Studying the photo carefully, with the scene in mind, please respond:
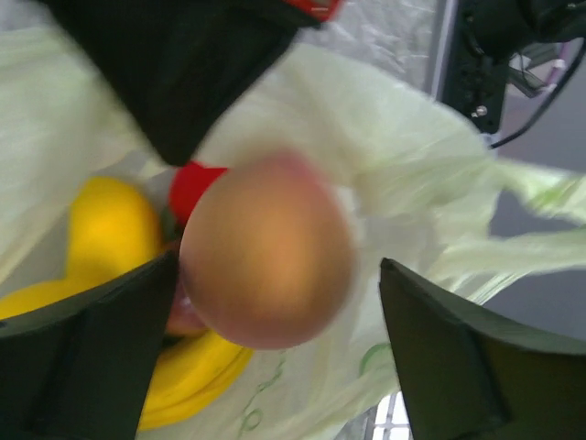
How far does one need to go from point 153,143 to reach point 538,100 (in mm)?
427

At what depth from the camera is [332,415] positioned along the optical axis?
0.634 feet

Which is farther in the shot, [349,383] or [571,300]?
[571,300]

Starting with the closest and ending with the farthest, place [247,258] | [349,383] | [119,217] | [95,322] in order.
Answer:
1. [95,322]
2. [247,258]
3. [349,383]
4. [119,217]

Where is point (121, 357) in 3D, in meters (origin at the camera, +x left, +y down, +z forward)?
(0.050, 0.039, 0.103)

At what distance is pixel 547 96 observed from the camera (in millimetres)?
385

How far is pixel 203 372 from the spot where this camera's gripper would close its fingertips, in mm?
121

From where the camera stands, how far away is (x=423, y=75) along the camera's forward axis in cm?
35.3

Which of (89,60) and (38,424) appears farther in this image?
(89,60)

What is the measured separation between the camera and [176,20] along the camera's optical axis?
0.327ft

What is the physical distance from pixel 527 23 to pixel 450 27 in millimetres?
76

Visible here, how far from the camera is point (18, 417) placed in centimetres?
6.8

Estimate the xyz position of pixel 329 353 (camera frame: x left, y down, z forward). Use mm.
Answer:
(-22, 78, 213)

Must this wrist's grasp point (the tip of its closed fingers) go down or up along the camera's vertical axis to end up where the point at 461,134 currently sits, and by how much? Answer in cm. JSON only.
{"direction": "up", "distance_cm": 5.6}

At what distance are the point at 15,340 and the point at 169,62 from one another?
0.274ft

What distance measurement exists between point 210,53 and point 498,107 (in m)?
0.35

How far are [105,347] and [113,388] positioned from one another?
13 millimetres

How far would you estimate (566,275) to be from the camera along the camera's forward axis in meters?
0.41

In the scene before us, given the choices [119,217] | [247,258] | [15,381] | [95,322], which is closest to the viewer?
[15,381]

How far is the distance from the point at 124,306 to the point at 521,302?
422 mm

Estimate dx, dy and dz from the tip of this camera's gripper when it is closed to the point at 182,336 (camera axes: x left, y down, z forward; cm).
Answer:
(6.6, 5.7, 8.5)

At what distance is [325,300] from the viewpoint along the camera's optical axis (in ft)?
0.45

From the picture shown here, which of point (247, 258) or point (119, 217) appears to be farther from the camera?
point (119, 217)

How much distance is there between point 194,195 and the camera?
0.23m

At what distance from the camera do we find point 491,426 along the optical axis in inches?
2.74

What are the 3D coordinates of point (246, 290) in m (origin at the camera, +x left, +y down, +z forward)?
(0.016, 0.025, 0.131)

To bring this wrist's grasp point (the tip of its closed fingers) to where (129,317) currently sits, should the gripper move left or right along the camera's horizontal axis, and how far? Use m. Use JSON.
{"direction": "left", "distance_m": 0.043}
